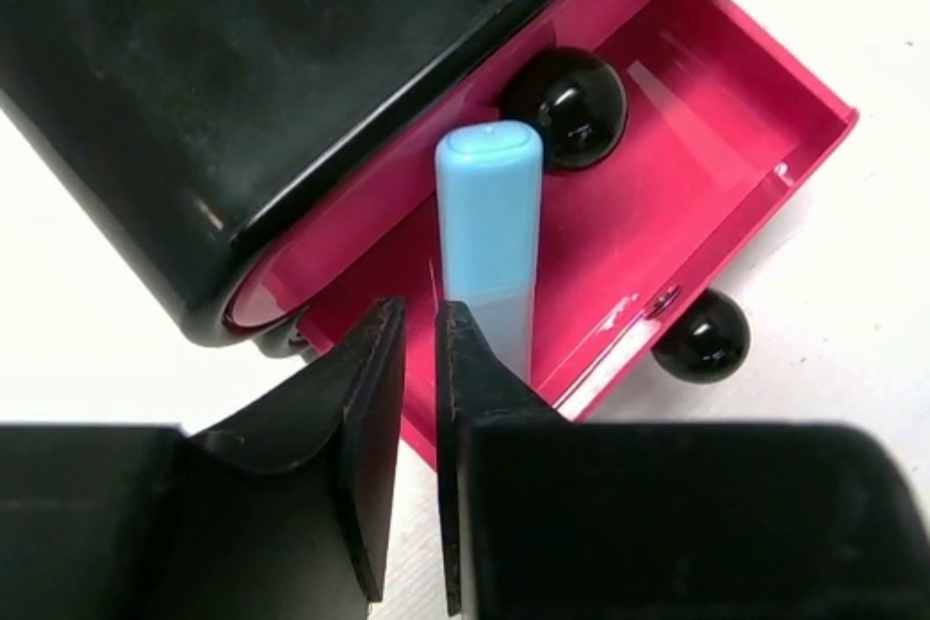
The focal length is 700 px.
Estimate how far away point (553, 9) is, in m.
0.15
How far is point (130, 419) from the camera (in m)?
0.30
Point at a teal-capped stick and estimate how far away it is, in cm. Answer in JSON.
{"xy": [487, 163], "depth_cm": 14.6}
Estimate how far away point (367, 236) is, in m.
0.18
